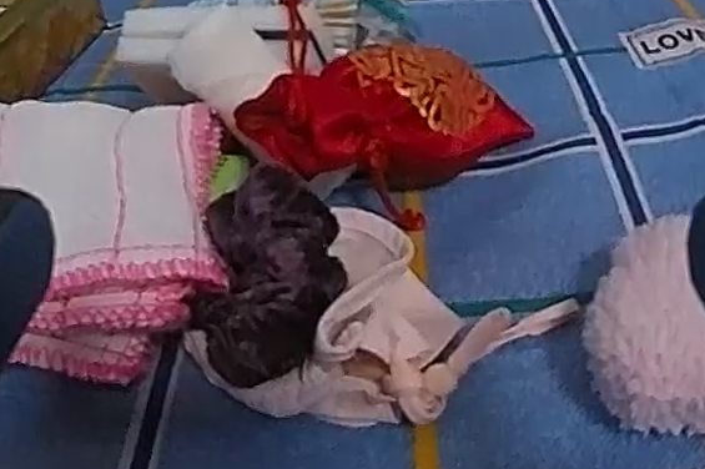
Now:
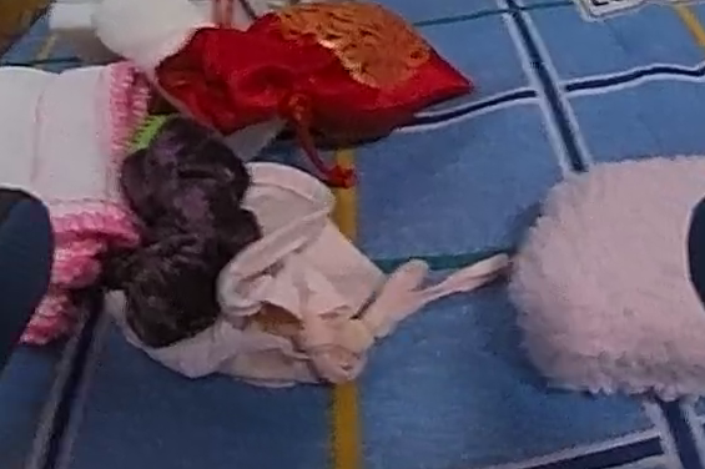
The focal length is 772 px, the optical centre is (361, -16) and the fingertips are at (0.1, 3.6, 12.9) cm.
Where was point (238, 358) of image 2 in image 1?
[325, 400]
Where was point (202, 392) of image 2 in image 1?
[286, 432]
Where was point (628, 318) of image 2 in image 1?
[697, 365]
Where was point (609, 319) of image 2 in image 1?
[680, 367]
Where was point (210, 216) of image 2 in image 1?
[304, 265]
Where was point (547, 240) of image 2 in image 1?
[620, 290]
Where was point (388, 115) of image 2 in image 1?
[456, 161]
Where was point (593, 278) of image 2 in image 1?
[664, 328]
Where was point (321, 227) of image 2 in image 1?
[401, 273]
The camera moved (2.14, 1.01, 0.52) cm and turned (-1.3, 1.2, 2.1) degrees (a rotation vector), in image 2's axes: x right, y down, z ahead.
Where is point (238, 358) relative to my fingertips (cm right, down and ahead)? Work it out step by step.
Match in image 1: (325, 400)
Lens distortion: too large to triangulate
Estimated depth ~ 17.6 cm
Right of the camera ~ -3.1 cm
Down from the camera ~ 9.4 cm
From the fingertips = (right, down, depth) - fingertips = (-3.1, 9.4, 17.6) - (0.1, 3.6, 12.9) = (-3.2, 5.8, 4.7) cm
Between the fingers? no
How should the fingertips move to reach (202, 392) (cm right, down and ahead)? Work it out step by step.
Match in image 1: (286, 432)
Lens distortion: too large to triangulate
Estimated depth ~ 18.0 cm
Right of the camera ~ -4.2 cm
Down from the camera ~ 10.8 cm
From the fingertips = (right, down, depth) - fingertips = (-4.2, 10.8, 18.0) - (0.1, 3.6, 12.9) = (-4.3, 7.2, 5.1) cm
Between the fingers? no
